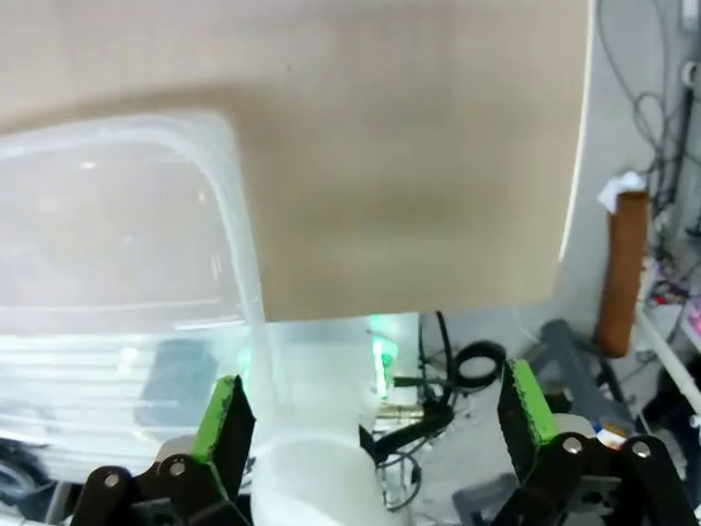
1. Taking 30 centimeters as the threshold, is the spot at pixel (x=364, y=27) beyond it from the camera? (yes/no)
no
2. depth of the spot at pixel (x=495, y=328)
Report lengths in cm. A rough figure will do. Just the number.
166
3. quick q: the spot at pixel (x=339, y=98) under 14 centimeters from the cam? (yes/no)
no
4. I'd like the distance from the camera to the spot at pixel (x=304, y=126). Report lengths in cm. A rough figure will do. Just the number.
27
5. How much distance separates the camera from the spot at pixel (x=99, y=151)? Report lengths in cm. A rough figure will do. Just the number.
27
